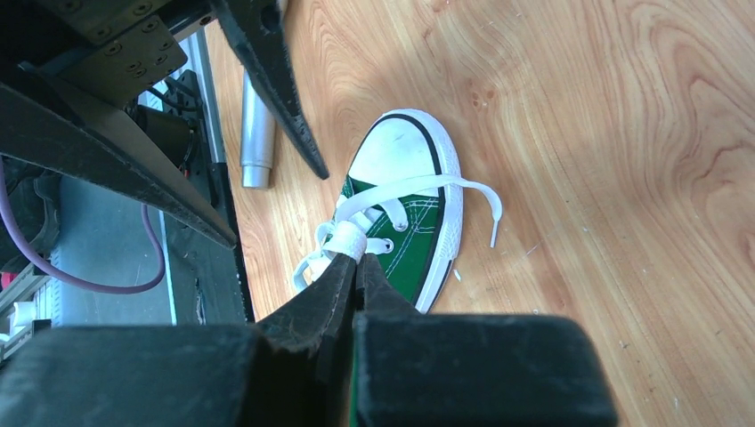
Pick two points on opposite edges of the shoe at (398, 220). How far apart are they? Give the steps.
True span ≈ 8.8 cm
Edges: (341, 190), (458, 252)
Span in pixels = √((458 − 341)² + (252 − 190)²) = 132 px
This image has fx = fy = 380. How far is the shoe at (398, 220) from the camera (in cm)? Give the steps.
Depth = focal length × true span / span in pixels = 380 × 8.8 / 132 = 25.3 cm
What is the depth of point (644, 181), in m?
0.206
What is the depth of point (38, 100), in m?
0.100
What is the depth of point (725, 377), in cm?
17.9
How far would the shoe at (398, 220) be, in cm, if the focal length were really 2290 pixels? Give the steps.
Depth = focal length × true span / span in pixels = 2290 × 8.8 / 132 = 152.7 cm
